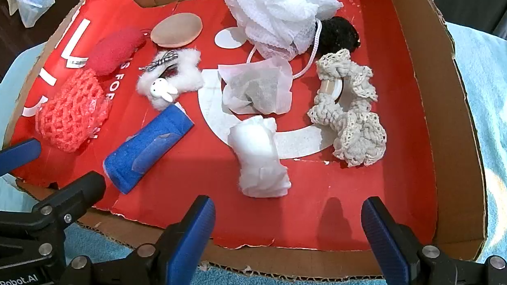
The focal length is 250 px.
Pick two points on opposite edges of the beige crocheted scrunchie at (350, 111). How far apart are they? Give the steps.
True size ≈ 7.6 cm
Edges: (330, 52), (356, 166)
Apparent size = √((356 - 330)² + (166 - 52)²) = 117 px
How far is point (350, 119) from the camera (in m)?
0.14
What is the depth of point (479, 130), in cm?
17.1
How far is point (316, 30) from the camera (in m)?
0.19
